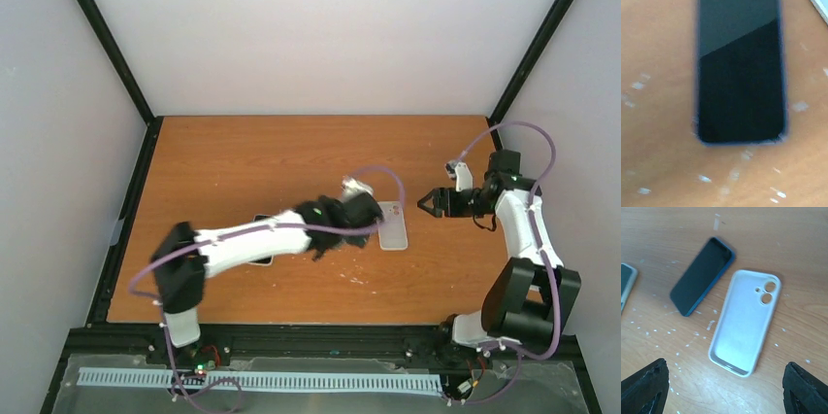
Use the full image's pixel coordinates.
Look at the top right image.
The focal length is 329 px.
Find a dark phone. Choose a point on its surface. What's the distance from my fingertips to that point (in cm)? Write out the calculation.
Where the fingertips would meet: at (741, 196), depth ≈ 9.5 cm
Dark phone: at (739, 54), depth ≈ 26.6 cm
Ahead = object depth - fingertip depth = 26.6 - 9.5 = 17.1 cm
Right of the fingertips ≈ 0.1 cm
Down from the fingertips ≈ -5.2 cm
Straight-line distance = √(ahead² + right² + down²) = √(17.1² + 0.1² + (-5.2)²) = 17.9 cm
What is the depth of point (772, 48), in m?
0.263
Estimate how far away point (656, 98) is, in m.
0.273
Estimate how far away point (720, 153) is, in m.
0.252
